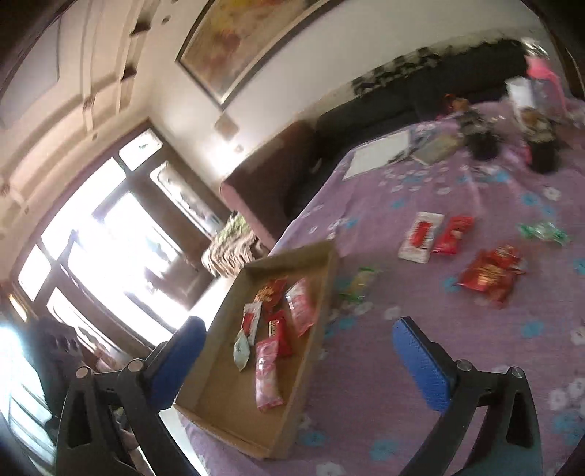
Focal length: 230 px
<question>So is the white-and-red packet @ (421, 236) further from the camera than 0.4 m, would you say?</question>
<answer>No</answer>
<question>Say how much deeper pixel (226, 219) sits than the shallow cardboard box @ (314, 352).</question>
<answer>Approximately 3.146 m</answer>
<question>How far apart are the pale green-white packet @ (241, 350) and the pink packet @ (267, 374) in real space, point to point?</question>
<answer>Approximately 0.069 m</answer>
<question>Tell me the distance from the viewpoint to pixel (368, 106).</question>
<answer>Approximately 1.223 m</answer>
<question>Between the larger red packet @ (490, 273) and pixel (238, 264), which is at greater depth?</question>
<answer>Pixel (238, 264)</answer>
